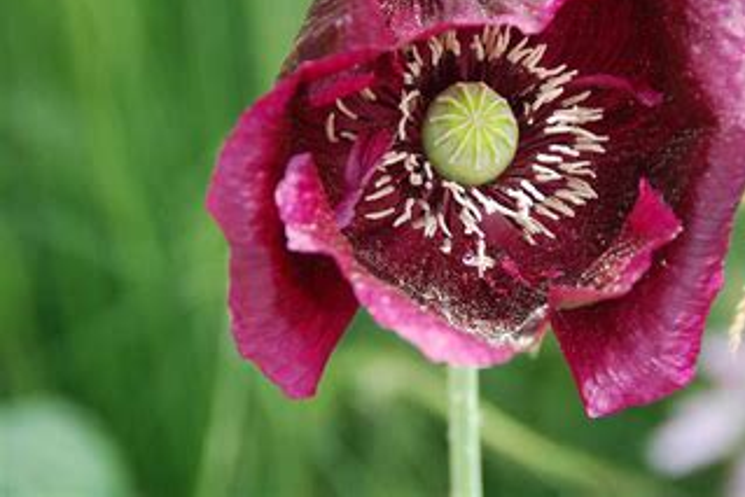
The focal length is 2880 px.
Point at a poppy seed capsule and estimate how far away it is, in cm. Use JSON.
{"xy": [470, 134], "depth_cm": 44.2}
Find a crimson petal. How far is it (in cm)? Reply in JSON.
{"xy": [673, 54], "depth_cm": 44.0}
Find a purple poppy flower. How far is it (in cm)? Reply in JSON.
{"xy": [512, 134], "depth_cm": 44.3}
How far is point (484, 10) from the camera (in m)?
0.417
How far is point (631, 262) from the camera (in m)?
0.414
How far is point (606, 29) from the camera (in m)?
0.453
